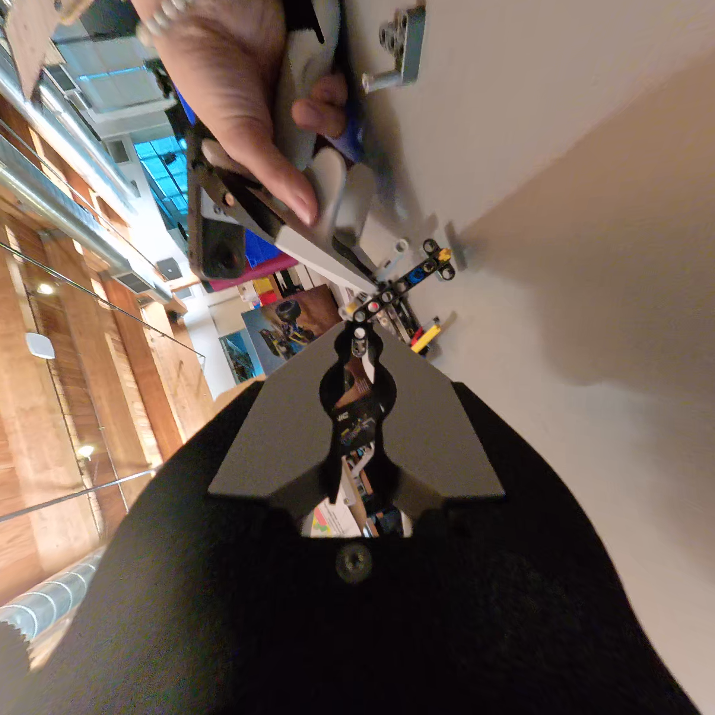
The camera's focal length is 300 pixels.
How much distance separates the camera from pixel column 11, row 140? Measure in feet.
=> 12.1
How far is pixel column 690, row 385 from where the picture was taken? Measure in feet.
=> 0.3
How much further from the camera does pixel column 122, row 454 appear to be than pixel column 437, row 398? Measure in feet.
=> 12.7
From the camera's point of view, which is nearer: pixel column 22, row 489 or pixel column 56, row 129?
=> pixel column 22, row 489
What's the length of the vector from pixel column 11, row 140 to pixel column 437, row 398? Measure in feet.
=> 20.4
